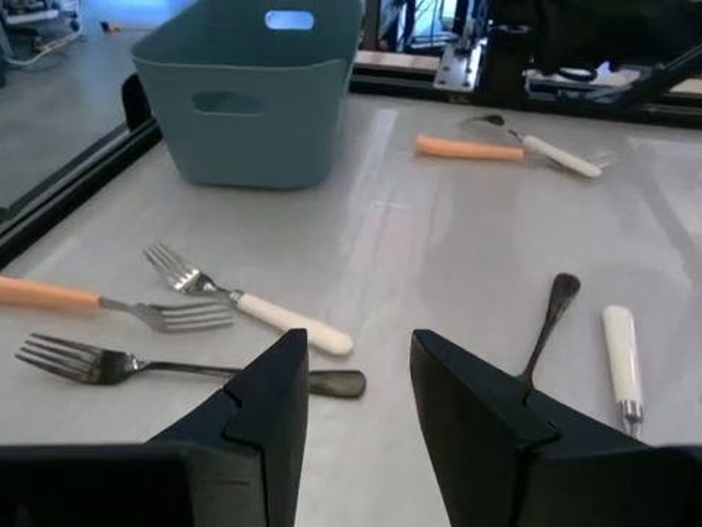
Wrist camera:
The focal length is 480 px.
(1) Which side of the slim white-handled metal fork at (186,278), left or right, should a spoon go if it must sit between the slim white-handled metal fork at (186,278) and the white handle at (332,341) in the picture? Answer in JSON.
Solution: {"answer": "right"}
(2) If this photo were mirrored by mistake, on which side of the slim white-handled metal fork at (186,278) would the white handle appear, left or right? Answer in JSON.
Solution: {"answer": "left"}
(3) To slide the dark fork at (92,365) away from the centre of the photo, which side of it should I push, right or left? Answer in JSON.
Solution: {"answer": "right"}
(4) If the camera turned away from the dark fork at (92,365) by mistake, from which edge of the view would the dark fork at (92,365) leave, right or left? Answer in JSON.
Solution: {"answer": "left"}
